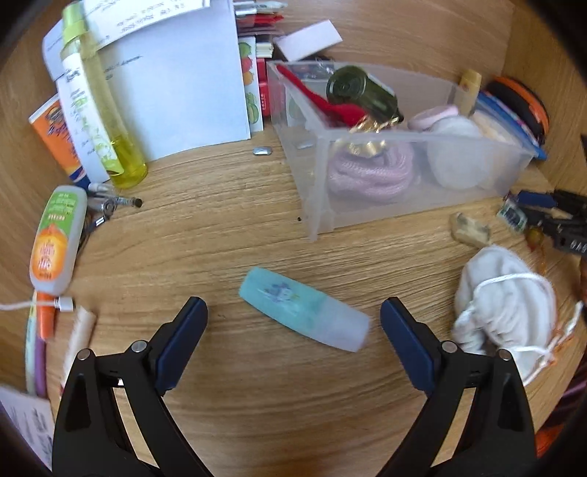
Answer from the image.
depth to pixel 214,115 (centimeters): 19
pixel 281,48 distance to camera (centimeters): 18
deeper object, pixel 389,55 vs pixel 324,269: pixel 389,55
